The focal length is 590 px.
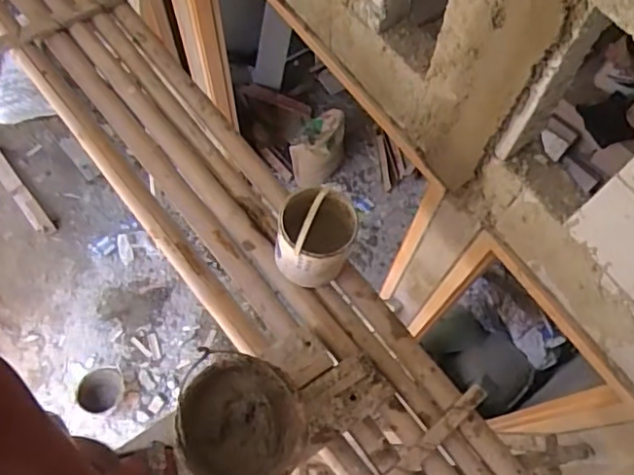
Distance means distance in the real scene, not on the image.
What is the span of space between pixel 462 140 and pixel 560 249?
11.69 inches

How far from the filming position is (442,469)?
1.367m

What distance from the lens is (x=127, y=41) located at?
77.59 inches

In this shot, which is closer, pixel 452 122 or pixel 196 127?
pixel 452 122

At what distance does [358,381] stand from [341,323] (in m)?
0.181

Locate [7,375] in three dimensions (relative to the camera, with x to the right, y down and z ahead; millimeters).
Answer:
(-261, 116, 501)

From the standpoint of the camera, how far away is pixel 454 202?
138.8cm

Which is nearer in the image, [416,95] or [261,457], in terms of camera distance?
[261,457]

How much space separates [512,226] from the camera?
1.271m

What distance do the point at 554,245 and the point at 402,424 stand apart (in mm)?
551

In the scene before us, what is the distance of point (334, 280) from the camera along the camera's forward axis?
1.527 metres

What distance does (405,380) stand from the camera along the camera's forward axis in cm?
145.3

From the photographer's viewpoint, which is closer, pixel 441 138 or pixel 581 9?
pixel 581 9

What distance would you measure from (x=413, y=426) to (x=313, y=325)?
34.1 cm

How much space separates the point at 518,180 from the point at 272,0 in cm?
90.3

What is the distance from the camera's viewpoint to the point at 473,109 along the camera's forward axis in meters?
1.154

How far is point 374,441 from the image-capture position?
1.385 m

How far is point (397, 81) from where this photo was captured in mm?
1338

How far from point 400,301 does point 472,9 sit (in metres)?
1.298

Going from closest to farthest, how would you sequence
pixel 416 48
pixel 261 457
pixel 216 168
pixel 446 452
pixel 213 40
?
1. pixel 261 457
2. pixel 416 48
3. pixel 446 452
4. pixel 216 168
5. pixel 213 40

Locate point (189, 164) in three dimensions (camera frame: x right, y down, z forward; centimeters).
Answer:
(-36.9, -20.9, 171.2)

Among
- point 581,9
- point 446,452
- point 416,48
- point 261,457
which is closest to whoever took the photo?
point 581,9

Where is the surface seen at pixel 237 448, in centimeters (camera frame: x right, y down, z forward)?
(-15.5, 41.2, 116.1)
